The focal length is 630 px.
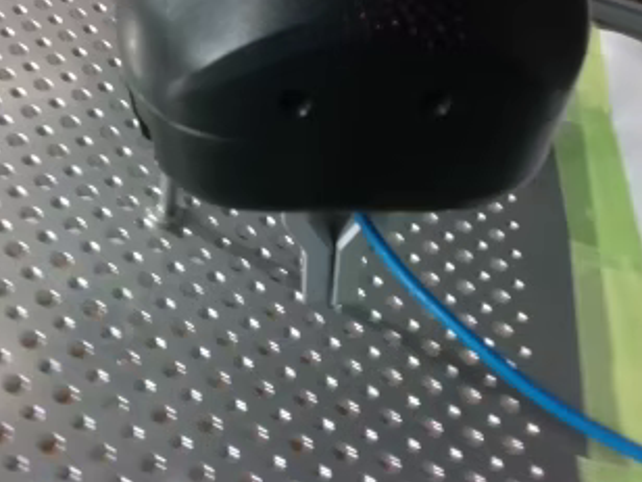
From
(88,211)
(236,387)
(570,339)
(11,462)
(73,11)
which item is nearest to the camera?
(11,462)

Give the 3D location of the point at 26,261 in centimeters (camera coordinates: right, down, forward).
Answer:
(-13.4, 0.9, 28.0)

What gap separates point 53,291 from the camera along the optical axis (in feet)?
0.909

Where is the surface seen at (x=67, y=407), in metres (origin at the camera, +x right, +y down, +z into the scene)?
(-0.104, 0.068, 0.253)

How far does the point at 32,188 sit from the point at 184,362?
0.114 m

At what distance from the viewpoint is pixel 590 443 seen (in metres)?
0.313

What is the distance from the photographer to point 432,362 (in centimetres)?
31.2

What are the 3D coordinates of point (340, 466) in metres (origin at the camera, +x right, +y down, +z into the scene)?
(0.009, 0.097, 0.272)

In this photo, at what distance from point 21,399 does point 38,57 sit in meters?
0.192

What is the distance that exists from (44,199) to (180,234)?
66 mm

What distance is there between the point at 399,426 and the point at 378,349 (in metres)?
0.038

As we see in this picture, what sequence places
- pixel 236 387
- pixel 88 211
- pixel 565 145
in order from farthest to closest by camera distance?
pixel 565 145, pixel 88 211, pixel 236 387

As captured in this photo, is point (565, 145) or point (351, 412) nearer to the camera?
point (351, 412)

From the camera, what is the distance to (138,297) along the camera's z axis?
28.7 cm

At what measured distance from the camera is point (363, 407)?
0.290 metres

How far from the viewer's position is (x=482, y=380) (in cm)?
31.5

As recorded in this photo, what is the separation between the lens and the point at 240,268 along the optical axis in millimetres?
314

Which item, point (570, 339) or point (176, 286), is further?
point (570, 339)

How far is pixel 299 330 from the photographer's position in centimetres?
30.1

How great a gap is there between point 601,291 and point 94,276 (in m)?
0.274

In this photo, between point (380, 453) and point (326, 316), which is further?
point (326, 316)

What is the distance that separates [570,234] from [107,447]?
0.283m

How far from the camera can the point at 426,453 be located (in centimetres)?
28.6
